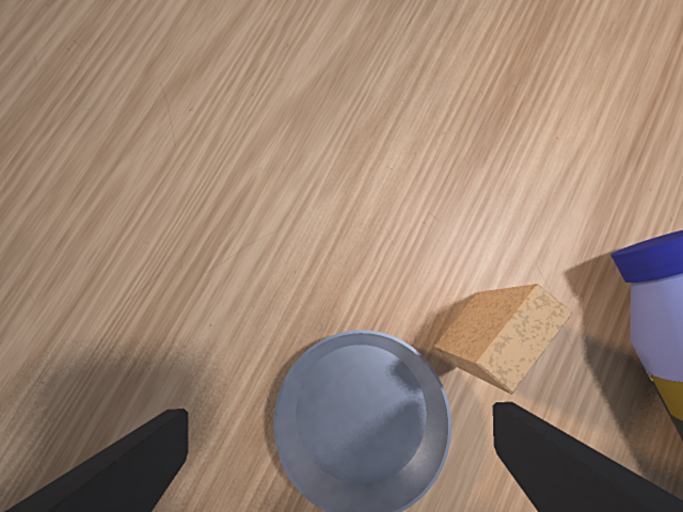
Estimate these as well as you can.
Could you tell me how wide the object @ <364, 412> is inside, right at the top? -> 7.2 cm
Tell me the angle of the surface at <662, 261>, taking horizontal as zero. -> 47 deg
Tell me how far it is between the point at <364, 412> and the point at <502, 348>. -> 7.2 cm
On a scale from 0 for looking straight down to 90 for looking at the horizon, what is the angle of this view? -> 10 deg
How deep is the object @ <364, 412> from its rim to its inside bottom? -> 1.2 cm
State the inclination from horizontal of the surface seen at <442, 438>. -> 66 deg
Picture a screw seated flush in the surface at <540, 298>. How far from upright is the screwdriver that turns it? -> 0 deg
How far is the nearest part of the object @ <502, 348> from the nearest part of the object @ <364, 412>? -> 0.8 cm
